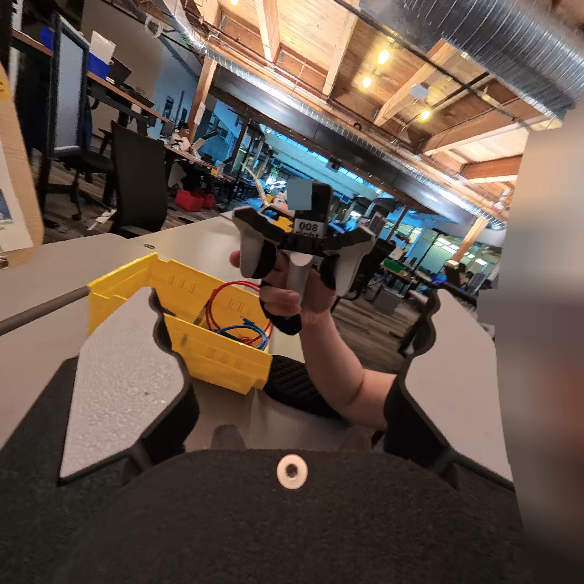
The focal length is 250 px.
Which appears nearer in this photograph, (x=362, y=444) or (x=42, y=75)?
(x=362, y=444)

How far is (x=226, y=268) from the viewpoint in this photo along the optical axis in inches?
40.26

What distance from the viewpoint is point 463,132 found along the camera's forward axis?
4219 millimetres

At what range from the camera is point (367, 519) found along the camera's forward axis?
4.3 cm

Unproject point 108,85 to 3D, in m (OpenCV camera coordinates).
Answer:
(-1.281, -1.438, 1.803)

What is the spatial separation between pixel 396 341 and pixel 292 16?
5185mm

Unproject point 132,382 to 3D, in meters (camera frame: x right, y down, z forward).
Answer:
(-0.044, 0.025, 0.071)

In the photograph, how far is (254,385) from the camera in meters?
0.433

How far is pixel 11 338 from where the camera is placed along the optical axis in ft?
1.143

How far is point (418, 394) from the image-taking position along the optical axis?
6.8cm

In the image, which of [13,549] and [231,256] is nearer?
[13,549]

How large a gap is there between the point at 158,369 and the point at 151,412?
0.047ft

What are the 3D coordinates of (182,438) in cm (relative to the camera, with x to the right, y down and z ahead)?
(-3.1, 4.1, 7.1)

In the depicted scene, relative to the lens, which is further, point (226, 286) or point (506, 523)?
point (226, 286)

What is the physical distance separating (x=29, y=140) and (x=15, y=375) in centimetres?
253.0

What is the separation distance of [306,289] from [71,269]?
1.733 feet

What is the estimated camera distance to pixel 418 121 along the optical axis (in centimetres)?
483.0

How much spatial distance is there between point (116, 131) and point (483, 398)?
1470 mm

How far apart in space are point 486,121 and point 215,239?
472.4 centimetres

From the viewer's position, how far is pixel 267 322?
1.985 ft

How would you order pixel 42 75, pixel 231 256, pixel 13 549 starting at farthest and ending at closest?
pixel 42 75 → pixel 231 256 → pixel 13 549

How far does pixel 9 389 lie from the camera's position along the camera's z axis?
294mm

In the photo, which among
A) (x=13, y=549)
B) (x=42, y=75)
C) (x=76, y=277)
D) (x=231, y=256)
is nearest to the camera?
(x=13, y=549)
